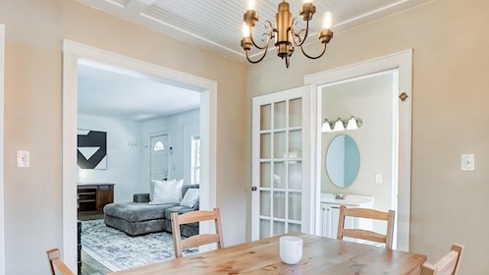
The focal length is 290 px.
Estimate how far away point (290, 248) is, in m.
1.39
